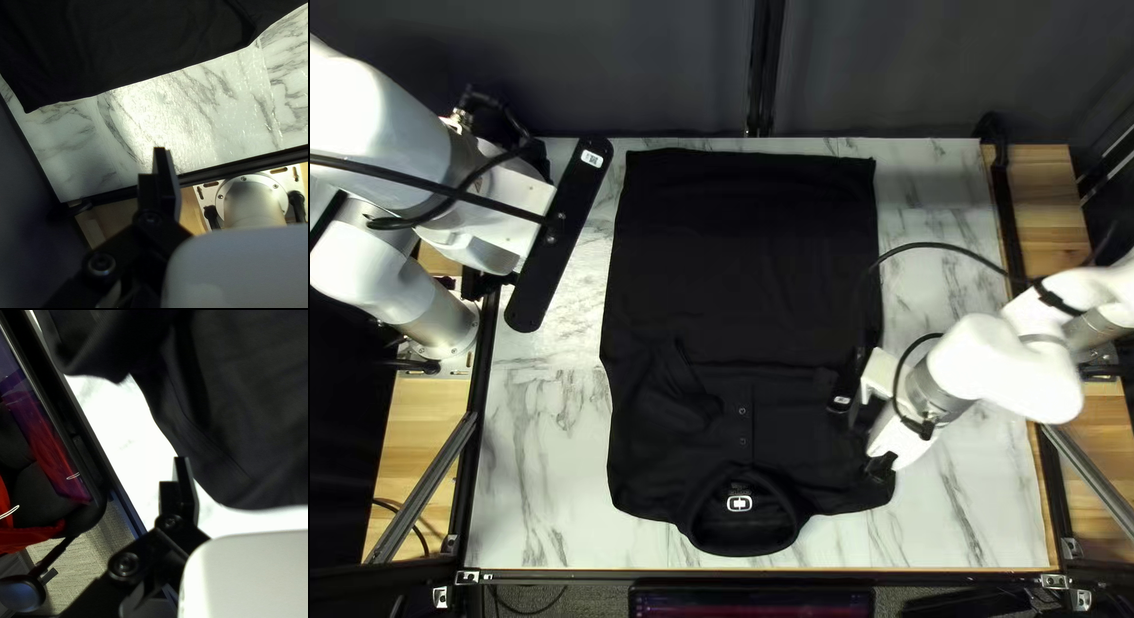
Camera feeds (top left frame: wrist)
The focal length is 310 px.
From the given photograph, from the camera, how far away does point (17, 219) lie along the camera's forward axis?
1.897ft

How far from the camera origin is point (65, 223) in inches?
27.82

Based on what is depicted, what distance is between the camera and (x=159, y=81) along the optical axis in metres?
0.525

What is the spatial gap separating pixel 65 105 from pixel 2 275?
326 mm

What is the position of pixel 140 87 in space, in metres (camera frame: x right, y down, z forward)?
(-0.024, -0.115, 0.535)

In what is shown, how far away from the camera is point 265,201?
0.499 meters

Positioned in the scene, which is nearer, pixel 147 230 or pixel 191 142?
pixel 147 230

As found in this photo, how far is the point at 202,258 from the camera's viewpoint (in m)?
0.071

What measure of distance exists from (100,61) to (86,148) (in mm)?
175

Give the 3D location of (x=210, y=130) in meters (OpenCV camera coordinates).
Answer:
(0.096, -0.041, 0.549)

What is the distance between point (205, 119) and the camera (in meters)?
0.542

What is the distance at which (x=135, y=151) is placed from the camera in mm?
591

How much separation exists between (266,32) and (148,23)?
176 mm

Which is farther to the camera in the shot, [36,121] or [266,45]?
[36,121]

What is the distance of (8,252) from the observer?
0.539 metres

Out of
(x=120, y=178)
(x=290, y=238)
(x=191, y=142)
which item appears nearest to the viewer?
(x=290, y=238)

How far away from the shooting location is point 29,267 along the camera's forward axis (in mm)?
575

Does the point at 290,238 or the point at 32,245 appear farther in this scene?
the point at 32,245

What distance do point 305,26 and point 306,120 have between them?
0.142m

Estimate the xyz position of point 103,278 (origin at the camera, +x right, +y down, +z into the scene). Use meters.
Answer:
(-0.014, 0.036, 0.087)

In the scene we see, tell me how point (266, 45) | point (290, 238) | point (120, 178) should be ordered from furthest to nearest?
point (120, 178), point (266, 45), point (290, 238)

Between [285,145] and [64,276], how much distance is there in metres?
0.519

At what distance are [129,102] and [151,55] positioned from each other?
0.293ft
